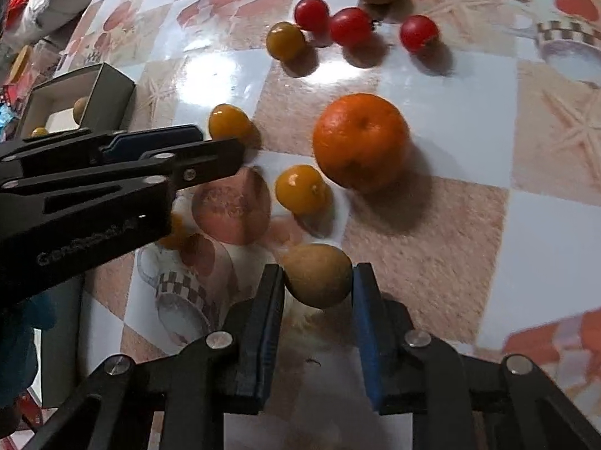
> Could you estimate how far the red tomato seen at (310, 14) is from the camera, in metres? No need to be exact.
0.17 m.
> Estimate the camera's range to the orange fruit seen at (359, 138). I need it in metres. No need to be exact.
0.12 m.
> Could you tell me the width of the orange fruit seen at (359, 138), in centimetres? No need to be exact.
4 cm.
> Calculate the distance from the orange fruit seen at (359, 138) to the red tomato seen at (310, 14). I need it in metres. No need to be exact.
0.09 m.
